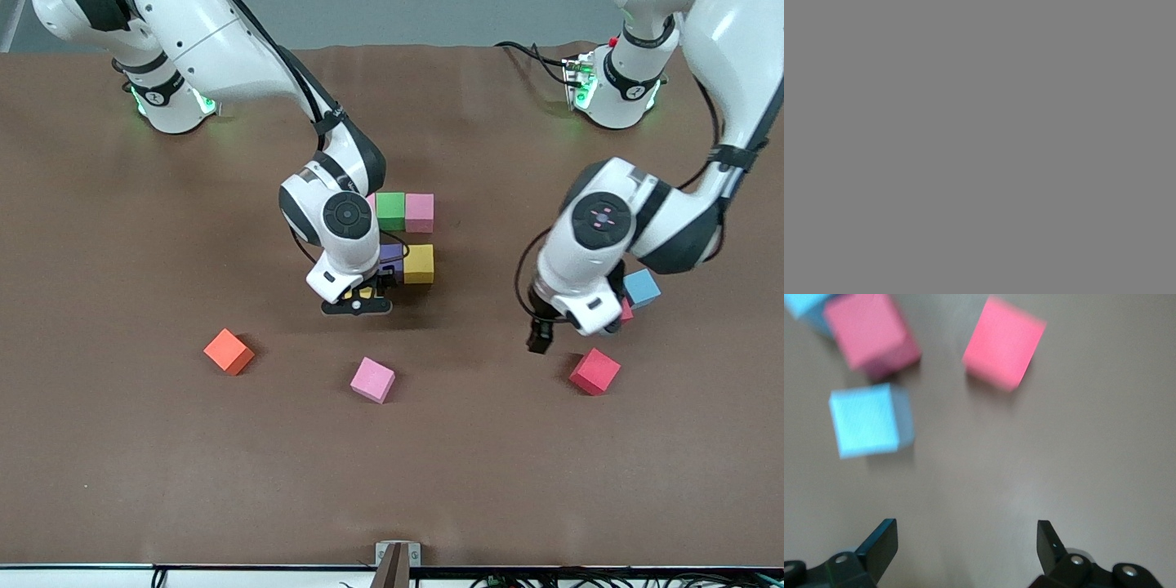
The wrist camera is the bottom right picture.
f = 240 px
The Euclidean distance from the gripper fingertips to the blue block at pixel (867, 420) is 14.9 centimeters.
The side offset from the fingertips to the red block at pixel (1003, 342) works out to 3.1 centimeters right.
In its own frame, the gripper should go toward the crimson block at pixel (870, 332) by 9.7 centimeters left and 16.3 centimeters up.
